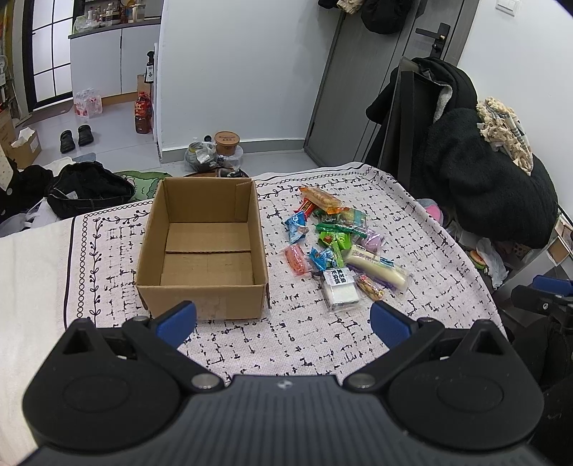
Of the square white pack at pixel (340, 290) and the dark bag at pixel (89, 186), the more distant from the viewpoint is the dark bag.
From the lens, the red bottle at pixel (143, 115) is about 141.4 cm away.
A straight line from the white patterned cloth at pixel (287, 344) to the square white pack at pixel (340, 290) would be 11.9 cm long.
